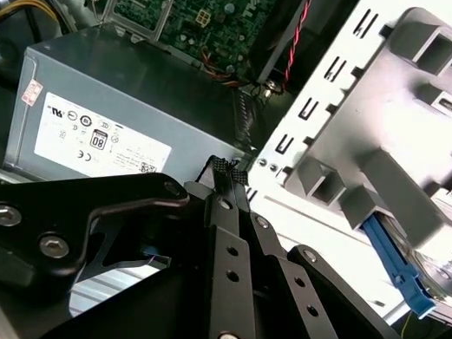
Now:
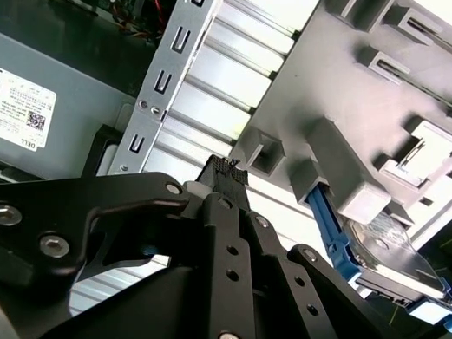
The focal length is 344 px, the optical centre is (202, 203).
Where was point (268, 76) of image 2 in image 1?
[326, 109]
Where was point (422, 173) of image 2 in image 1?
out of view
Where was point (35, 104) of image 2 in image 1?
[149, 156]
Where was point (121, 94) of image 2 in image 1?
[233, 148]
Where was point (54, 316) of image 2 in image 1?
on the gripper
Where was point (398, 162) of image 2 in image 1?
[449, 190]
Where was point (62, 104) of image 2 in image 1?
[176, 157]
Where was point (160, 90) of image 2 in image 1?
[280, 150]
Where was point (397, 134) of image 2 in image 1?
[449, 164]
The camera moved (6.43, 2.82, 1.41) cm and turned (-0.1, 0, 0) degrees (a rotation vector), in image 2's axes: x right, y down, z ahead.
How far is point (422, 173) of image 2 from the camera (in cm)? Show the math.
Same point in image 1: out of view, so can't triangulate
Depth by eye ≈ 35.8 cm
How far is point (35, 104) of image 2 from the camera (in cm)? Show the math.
Same point in image 1: (149, 156)
Lens distortion: small
With the camera's turn undone = (149, 156) rotated by (0.1, 0, 0) degrees = (149, 155)
Shift in x = 149 - 35 = 114 px
Pixels from centre = 149 - 202 = -53 px
Depth = (focal length × move right - pixels from centre × move ahead) / shift = (344 × 6.43 - (-53) × 1.41) / 114 = (2211.92 - (-74.73)) / 114 = 2286.65 / 114 = 20.1 cm
